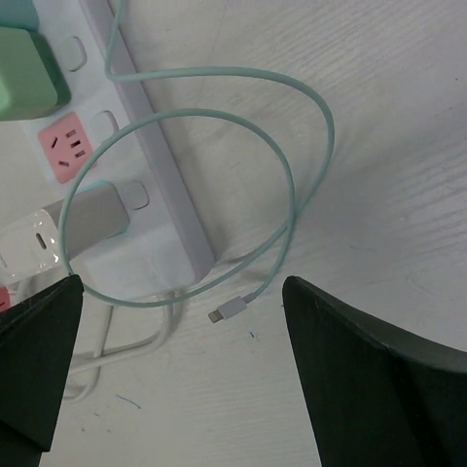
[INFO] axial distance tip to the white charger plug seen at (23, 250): 3.4 cm.
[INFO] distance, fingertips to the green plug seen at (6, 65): 13.2 cm.
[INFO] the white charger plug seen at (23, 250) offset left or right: Left: 7.8 cm.
